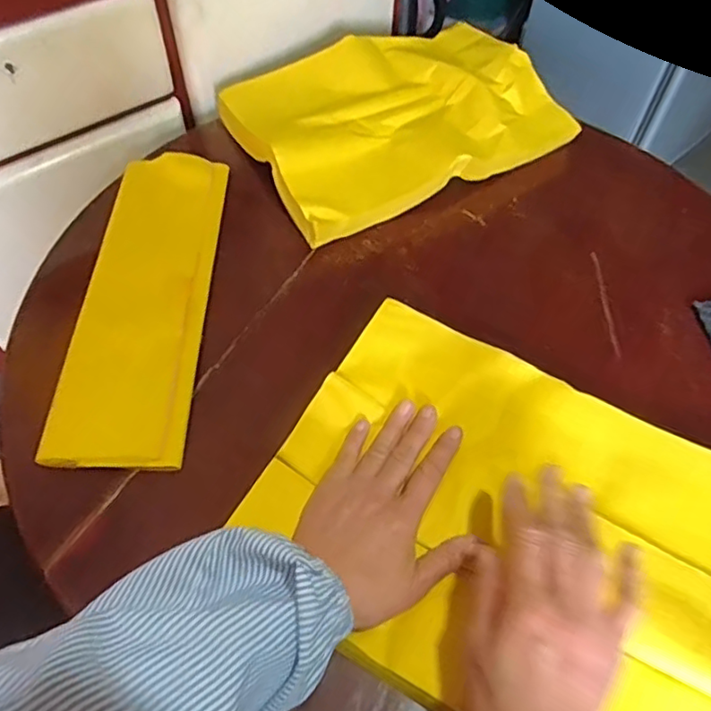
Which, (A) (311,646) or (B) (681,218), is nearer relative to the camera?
(A) (311,646)

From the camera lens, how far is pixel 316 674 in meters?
0.358

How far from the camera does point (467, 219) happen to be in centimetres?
66.4

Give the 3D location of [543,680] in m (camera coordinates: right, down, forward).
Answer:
(0.103, 0.178, 0.336)

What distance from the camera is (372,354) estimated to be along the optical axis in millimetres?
535

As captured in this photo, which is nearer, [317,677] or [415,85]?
[317,677]

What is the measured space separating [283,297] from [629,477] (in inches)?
13.54

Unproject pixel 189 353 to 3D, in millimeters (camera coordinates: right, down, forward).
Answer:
(-147, -2, 544)

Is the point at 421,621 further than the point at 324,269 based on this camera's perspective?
No

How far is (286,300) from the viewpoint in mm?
599

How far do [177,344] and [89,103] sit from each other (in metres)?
0.347

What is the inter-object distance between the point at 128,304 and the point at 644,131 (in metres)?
1.174

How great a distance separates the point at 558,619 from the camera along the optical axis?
35.2cm

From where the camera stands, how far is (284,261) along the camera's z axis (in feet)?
2.041

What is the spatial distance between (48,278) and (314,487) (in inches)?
13.85

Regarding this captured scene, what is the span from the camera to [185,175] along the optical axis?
0.662 meters

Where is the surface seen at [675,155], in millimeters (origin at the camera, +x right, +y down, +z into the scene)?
(764, -478, 1466)

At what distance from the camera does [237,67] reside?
78.5 centimetres

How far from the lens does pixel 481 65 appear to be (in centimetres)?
74.1

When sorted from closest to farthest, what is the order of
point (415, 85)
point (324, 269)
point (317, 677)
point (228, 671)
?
1. point (228, 671)
2. point (317, 677)
3. point (324, 269)
4. point (415, 85)

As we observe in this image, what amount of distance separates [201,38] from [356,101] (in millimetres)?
200

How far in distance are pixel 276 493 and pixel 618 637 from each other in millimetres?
247

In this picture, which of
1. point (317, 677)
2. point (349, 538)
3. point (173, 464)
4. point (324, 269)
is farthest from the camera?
point (324, 269)
